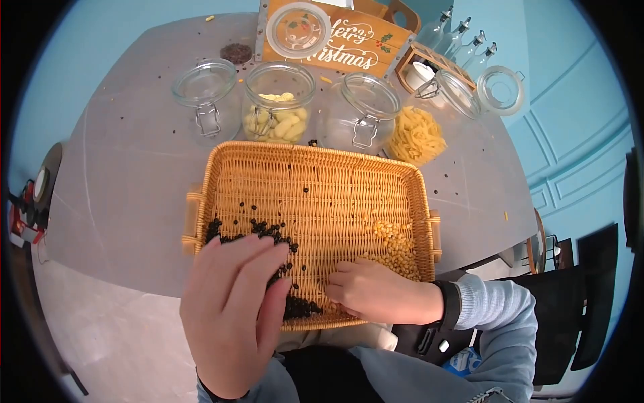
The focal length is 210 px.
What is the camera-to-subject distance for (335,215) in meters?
0.320

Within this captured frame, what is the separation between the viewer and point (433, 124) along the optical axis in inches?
13.20

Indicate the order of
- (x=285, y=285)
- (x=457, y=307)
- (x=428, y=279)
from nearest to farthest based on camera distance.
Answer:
(x=285, y=285) < (x=457, y=307) < (x=428, y=279)

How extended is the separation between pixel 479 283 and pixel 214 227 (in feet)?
1.181

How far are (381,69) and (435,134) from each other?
0.845 ft

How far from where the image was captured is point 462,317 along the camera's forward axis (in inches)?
6.86

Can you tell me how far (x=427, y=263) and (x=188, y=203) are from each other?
36.5 centimetres

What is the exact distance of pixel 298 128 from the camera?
296 millimetres

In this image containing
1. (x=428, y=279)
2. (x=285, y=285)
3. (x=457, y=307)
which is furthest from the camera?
(x=428, y=279)

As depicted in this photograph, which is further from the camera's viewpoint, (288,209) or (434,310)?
(288,209)

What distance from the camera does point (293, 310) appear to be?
24.7cm

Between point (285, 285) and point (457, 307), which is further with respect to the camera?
point (457, 307)

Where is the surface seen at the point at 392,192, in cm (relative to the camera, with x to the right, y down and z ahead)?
(12.4, -1.5, 36.3)

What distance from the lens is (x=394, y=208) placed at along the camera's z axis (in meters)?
0.353

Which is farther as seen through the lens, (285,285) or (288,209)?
(288,209)

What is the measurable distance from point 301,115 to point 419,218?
26.5 centimetres

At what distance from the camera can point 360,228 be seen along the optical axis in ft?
1.063

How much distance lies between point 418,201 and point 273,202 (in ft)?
0.810

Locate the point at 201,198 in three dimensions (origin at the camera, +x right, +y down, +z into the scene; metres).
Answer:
(-0.151, -0.002, 0.224)

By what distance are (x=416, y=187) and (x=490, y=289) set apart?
8.68 inches

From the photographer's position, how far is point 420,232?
328mm

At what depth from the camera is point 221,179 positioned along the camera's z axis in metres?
0.287

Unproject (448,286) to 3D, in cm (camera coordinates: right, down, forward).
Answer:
(14.4, 9.9, 19.2)
